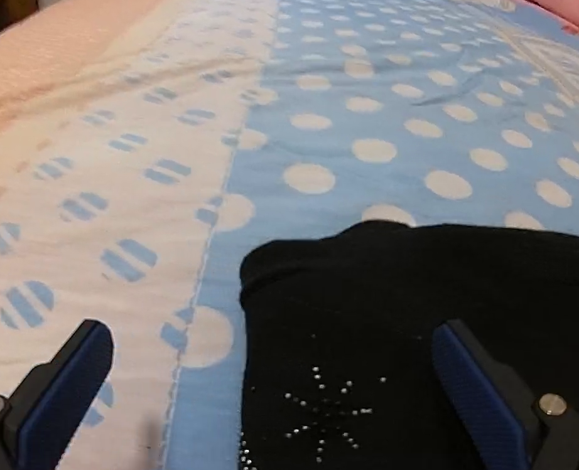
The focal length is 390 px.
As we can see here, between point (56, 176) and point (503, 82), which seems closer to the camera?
point (56, 176)

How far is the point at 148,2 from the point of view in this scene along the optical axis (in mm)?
618

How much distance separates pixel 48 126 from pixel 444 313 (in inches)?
12.59

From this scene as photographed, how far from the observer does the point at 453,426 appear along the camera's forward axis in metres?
0.114

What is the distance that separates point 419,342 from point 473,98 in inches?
11.54

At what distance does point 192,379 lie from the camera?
5.65 inches

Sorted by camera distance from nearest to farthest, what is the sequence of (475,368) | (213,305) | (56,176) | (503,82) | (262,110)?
(475,368)
(213,305)
(56,176)
(262,110)
(503,82)

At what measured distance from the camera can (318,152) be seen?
9.90 inches

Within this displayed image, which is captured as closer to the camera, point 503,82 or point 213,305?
point 213,305

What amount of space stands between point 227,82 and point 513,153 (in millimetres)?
253

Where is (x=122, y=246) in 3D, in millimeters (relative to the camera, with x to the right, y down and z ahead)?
(-87, 7, 188)

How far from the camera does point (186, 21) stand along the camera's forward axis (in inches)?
19.10

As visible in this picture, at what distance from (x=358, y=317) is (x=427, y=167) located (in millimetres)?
146

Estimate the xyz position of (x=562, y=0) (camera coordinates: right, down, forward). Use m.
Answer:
(0.821, -0.668, 0.755)

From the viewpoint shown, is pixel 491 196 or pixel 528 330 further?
pixel 491 196

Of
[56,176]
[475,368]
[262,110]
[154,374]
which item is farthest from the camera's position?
[262,110]

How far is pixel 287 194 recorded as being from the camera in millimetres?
220

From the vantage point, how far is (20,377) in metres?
0.129

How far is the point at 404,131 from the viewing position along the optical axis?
27.6 centimetres

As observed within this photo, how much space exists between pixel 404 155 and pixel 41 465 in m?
0.257

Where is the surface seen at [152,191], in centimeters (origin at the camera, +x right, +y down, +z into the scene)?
(-8.2, -2.6, 21.9)

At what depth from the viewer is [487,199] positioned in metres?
0.223

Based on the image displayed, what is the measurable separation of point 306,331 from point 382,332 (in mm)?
28
